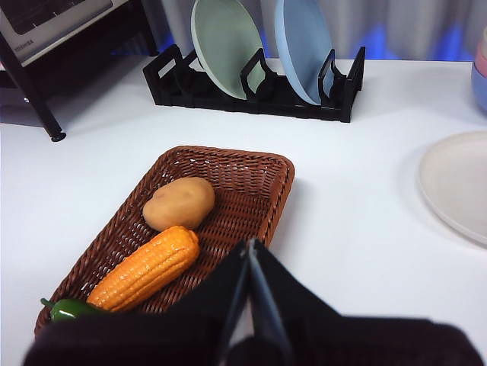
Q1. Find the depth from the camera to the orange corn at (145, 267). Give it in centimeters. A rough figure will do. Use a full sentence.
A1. From the lens, the orange corn at (145, 267) is about 36 cm away.

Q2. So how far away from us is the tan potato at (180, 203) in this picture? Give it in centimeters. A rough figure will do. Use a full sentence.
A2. From where the picture was taken, the tan potato at (180, 203) is about 40 cm away.

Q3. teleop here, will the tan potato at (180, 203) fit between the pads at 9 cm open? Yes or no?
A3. Yes

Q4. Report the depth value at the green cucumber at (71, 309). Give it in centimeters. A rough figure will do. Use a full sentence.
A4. From the viewpoint of this photo, the green cucumber at (71, 309) is 32 cm away.

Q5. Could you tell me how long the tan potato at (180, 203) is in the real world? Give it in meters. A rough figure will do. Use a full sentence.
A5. The physical length of the tan potato at (180, 203) comes to roughly 0.08 m.

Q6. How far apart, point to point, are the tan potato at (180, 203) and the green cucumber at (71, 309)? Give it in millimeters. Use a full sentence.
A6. A straight line from the tan potato at (180, 203) to the green cucumber at (71, 309) would be 150 mm long.

